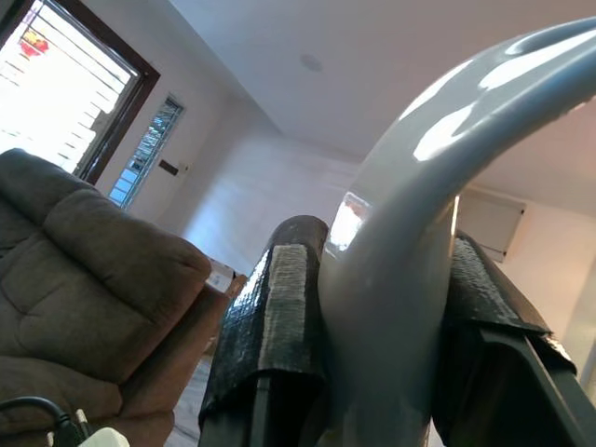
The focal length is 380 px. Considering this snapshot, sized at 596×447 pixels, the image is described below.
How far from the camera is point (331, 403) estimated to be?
61 mm

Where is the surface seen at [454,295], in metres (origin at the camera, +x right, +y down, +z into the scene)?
(0.026, 0.013, 0.061)

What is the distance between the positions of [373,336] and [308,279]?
1.3cm

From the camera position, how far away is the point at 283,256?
6.4 centimetres

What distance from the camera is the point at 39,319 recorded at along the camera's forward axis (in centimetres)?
84.5

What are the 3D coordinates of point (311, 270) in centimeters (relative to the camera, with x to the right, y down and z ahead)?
(0.2, 0.9, 6.2)

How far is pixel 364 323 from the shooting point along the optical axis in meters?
0.059

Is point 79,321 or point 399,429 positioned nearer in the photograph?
point 399,429

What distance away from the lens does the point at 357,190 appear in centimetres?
6.1

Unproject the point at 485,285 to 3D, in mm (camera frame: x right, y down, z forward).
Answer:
(30, 11, 61)

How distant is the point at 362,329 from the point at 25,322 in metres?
1.024

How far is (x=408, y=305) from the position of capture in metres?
0.057

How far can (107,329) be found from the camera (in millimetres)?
837

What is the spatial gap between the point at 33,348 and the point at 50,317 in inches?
2.74

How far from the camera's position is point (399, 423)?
6.4 centimetres

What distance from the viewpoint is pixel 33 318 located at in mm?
847

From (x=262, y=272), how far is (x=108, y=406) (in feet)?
3.095

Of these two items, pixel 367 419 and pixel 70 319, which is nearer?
pixel 367 419

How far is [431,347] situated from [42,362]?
96.5 centimetres

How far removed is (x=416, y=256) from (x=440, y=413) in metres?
0.029

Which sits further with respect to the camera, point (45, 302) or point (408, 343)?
point (45, 302)
